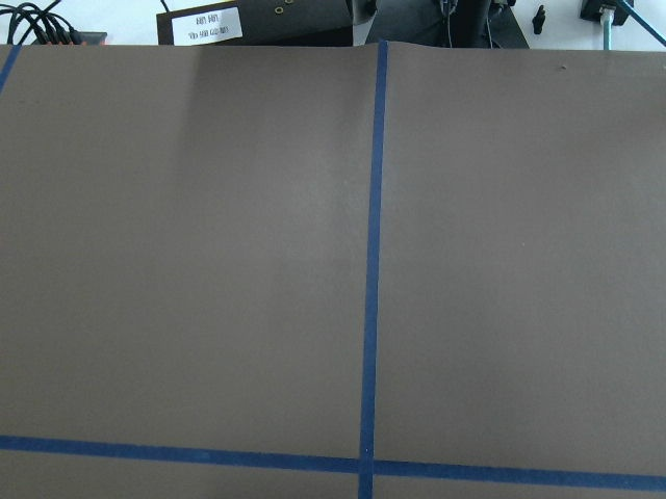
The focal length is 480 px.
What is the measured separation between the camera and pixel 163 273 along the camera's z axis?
1.354ft

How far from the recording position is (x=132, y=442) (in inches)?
14.20

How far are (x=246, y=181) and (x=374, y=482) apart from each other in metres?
0.27

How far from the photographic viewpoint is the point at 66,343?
392 millimetres

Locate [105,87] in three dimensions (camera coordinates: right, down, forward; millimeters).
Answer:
(-236, -165, 496)

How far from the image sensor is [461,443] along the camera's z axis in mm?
352

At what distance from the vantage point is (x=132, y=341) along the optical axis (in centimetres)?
39.1

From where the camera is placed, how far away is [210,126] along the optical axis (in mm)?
471

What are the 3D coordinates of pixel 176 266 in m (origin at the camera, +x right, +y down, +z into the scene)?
(-0.136, 0.016, 0.415)

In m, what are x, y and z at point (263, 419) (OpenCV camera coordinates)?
(-0.053, 0.130, 0.363)

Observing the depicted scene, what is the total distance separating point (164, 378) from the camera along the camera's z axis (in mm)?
378

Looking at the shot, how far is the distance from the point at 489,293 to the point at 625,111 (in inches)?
9.21

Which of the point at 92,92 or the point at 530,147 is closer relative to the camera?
the point at 530,147

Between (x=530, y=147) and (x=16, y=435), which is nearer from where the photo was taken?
(x=16, y=435)

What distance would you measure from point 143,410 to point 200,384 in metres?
0.05

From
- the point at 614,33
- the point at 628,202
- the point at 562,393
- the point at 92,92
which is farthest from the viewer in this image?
the point at 614,33

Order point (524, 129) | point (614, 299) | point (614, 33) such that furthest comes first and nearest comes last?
point (614, 33) > point (524, 129) > point (614, 299)

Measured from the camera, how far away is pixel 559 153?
0.44 m

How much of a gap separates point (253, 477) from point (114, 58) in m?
0.44

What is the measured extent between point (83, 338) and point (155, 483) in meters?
0.13

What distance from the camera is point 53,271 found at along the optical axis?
417 millimetres

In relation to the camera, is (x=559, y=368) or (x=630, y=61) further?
(x=630, y=61)

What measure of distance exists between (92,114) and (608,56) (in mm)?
523
